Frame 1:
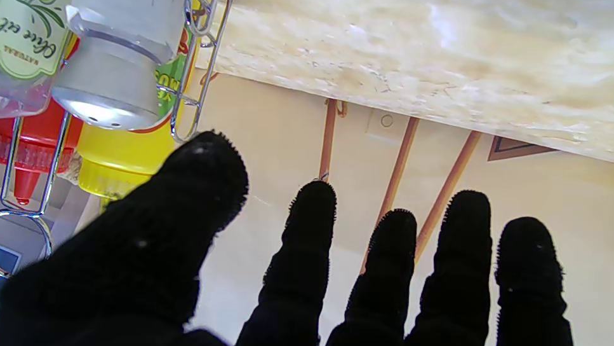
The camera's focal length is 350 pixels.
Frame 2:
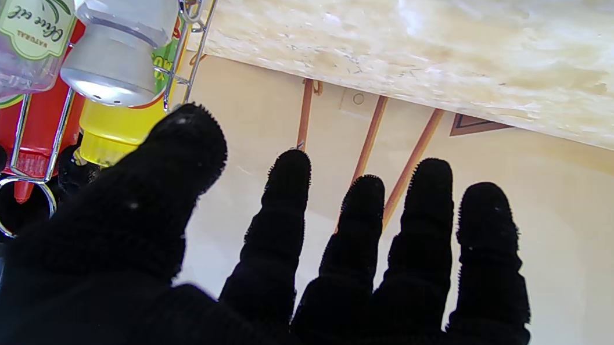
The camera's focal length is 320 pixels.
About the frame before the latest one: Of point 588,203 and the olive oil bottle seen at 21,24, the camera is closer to the olive oil bottle seen at 21,24.
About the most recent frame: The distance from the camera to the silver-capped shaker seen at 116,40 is 13.3cm.
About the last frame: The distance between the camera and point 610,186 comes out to 31.4cm.
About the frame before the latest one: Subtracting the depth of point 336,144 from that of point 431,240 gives -5.6cm.
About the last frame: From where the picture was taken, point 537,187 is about 33.6cm away.
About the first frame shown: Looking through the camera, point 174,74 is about 18.6cm away.
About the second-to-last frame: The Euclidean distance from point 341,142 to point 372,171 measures 5.1cm.
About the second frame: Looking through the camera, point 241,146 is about 43.8cm away.
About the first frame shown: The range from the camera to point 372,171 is 40.3cm.
